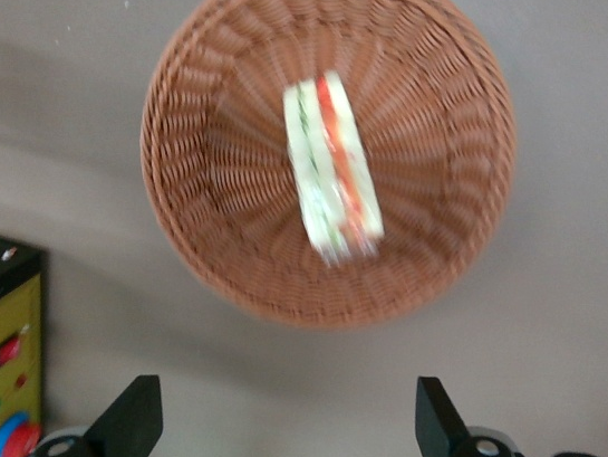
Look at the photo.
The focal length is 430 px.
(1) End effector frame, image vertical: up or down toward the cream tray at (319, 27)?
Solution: I can't tell, because I don't see any cream tray.
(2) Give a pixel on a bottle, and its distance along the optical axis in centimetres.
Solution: I can't see the bottle here.
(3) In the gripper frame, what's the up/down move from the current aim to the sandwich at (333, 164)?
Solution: up by 8.3 cm
